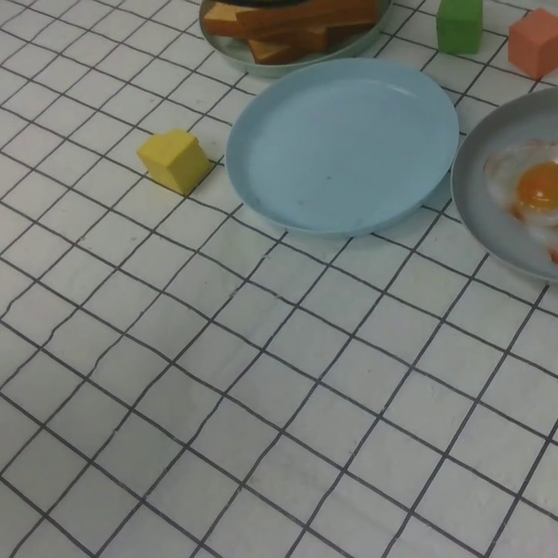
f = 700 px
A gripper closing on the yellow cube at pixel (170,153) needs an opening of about 50 mm.
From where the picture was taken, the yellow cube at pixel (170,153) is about 548 mm away.
